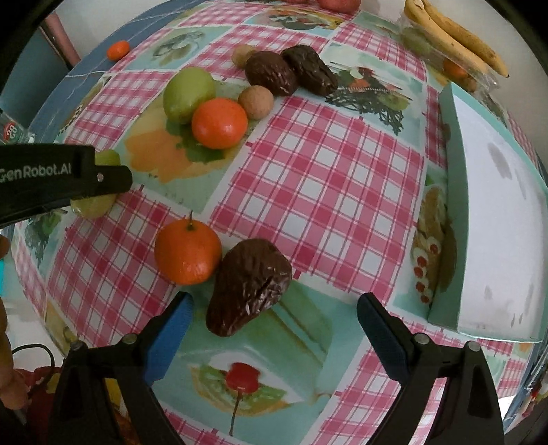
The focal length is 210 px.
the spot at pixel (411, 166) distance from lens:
0.14 m
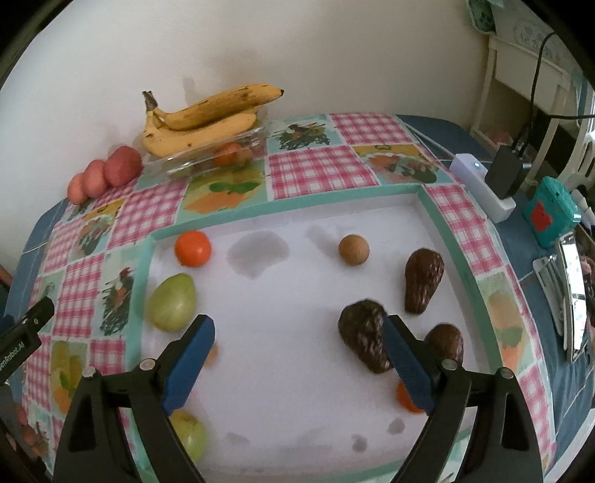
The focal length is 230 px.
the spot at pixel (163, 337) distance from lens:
0.18 m
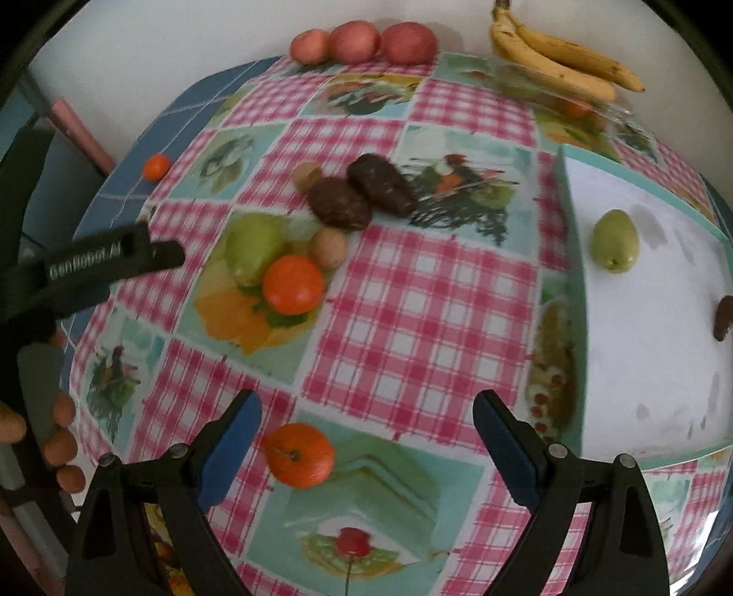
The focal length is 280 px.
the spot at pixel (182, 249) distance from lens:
0.14 m
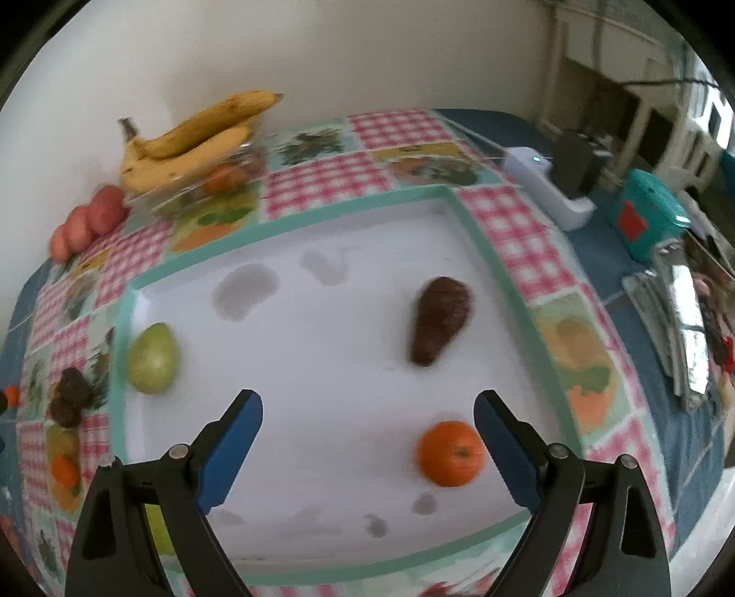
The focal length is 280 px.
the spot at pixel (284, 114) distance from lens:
0.33 m
